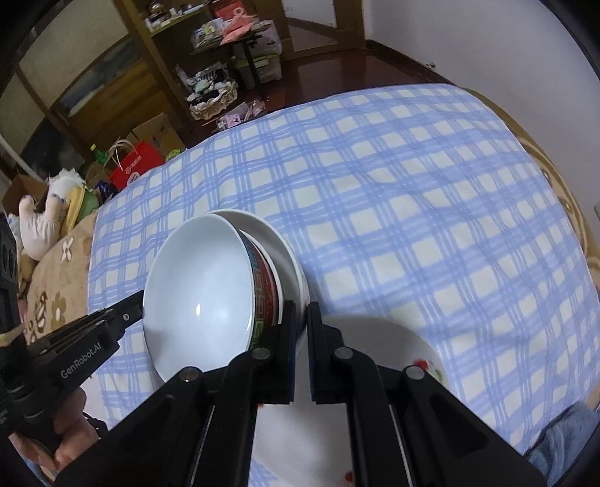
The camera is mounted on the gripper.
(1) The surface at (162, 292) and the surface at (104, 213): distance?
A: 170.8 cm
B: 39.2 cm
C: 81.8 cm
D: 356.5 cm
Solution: B
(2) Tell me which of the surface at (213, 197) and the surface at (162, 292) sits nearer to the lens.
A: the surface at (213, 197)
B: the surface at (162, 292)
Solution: B
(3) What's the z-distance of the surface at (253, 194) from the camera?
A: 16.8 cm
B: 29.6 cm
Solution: B
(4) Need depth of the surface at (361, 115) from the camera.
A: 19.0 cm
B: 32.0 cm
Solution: B
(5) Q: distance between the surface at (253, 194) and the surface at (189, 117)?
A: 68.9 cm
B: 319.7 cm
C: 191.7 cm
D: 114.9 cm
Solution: D
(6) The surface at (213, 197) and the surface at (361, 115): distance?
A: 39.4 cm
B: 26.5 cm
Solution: B
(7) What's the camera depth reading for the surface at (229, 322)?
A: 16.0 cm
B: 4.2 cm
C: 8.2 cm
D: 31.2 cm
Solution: A
